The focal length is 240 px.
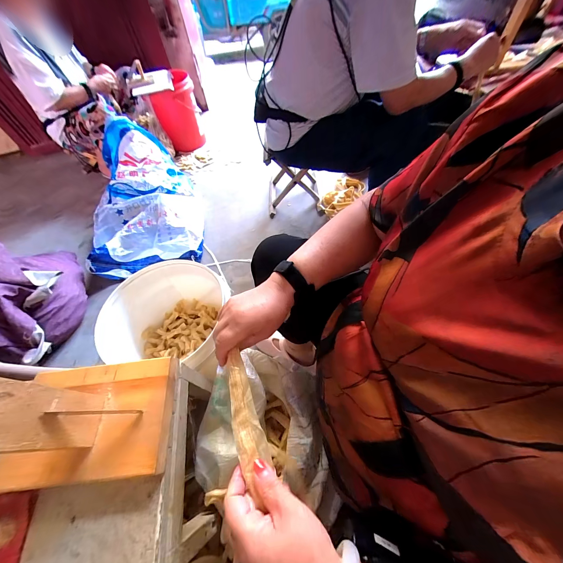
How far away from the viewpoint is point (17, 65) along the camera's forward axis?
42.52 inches

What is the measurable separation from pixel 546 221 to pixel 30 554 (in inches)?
23.35

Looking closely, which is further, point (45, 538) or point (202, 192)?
point (202, 192)

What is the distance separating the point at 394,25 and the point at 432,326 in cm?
86.1

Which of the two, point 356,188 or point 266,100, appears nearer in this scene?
point 266,100

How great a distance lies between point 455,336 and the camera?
0.182m

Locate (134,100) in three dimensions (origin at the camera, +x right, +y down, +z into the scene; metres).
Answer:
(-0.899, -1.111, 1.468)

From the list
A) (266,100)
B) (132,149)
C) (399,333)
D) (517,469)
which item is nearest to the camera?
(517,469)

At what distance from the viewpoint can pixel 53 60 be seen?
3.796 ft

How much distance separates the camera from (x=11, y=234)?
4.874 ft

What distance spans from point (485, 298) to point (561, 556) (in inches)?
5.71

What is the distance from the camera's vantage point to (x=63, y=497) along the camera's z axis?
11.81 inches

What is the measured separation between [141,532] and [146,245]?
1047 mm

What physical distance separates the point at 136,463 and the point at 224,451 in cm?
20.4

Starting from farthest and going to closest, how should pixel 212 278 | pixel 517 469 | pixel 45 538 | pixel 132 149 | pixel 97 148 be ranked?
1. pixel 97 148
2. pixel 132 149
3. pixel 212 278
4. pixel 45 538
5. pixel 517 469

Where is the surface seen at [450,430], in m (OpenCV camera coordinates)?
(0.125, 0.110, 0.177)

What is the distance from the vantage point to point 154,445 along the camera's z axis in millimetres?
301

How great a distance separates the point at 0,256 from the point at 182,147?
1194mm

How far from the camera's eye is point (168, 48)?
165.5 cm

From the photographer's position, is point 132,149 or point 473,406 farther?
point 132,149

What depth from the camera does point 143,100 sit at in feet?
4.624

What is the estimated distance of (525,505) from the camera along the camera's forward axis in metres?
0.143

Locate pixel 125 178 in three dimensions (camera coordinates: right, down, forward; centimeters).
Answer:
(-72.2, -47.5, 110.9)
